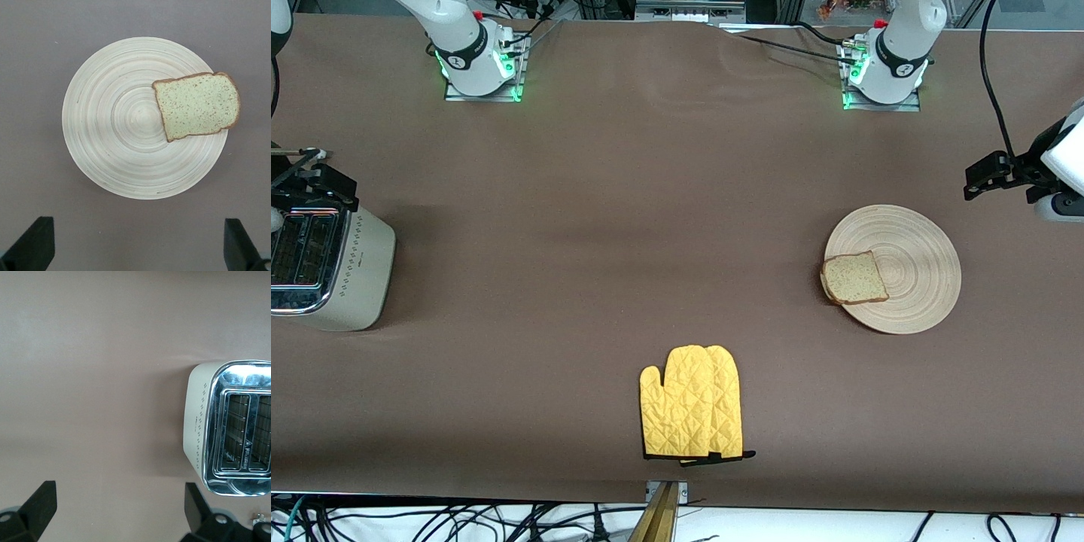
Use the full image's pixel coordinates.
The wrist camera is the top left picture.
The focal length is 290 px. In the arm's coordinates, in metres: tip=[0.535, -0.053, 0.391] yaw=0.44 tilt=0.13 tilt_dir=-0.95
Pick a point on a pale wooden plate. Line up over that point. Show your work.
Pale wooden plate: pixel (108, 119)
Spot straight below the gripper: (148, 104)
Offset right in the picture: about -0.075 m
Offset up in the picture: about -0.025 m
Picture right, in the arm's axes = (cos(yaw), sin(yaw)) = (cos(0.44), sin(0.44)) = (0.905, 0.426)
Picture up, in the arm's axes = (-sin(yaw), cos(yaw)) = (-0.426, 0.905)
Move = offset right * picture right + offset up * picture up = -0.075 * (0.905, 0.426) + (-0.025) * (-0.426, 0.905) = (-0.057, -0.055) m
Target = tip + move = (0.535, -0.053) + (-0.057, -0.055) = (0.478, -0.108) m
Distance to move = sqrt((-0.057)^2 + (-0.055)^2) = 0.079 m
Lined up to begin with (within 0.02 m)? 0.079 >= 0.02, so no
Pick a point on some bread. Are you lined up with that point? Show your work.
Bread: pixel (197, 106)
Spot straight below the gripper: (148, 104)
Offset right in the picture: about 0.086 m
Offset up in the picture: about 0.002 m
Picture right, in the arm's axes = (cos(yaw), sin(yaw)) = (cos(0.44), sin(0.44)) = (0.905, 0.426)
Picture up, in the arm's axes = (-sin(yaw), cos(yaw)) = (-0.426, 0.905)
Move = offset right * picture right + offset up * picture up = 0.086 * (0.905, 0.426) + 0.002 * (-0.426, 0.905) = (0.077, 0.038) m
Target = tip + move = (0.535, -0.053) + (0.077, 0.038) = (0.612, -0.015) m
Distance to move = sqrt(0.077^2 + 0.038^2) = 0.086 m
Lined up (within 0.02 m)? 0.086 >= 0.02, so no
